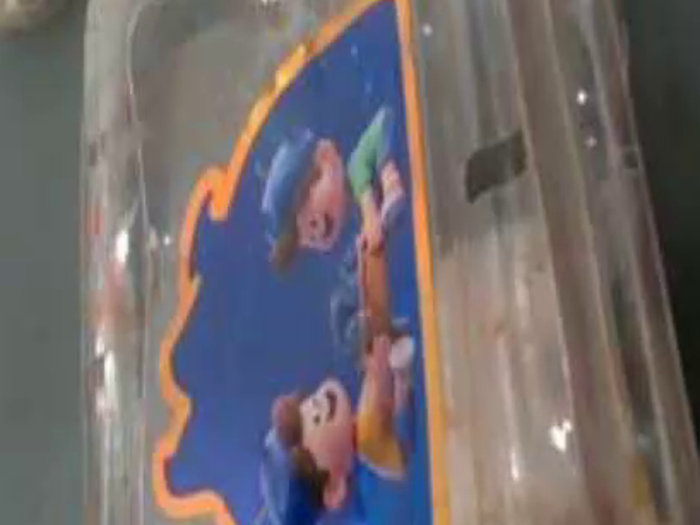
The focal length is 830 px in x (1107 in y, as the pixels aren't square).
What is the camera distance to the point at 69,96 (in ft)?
0.75

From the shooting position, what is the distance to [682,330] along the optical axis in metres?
0.12

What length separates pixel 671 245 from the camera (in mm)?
127

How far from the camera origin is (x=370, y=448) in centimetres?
10.7

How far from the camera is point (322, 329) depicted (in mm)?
115

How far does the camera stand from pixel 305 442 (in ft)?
0.37
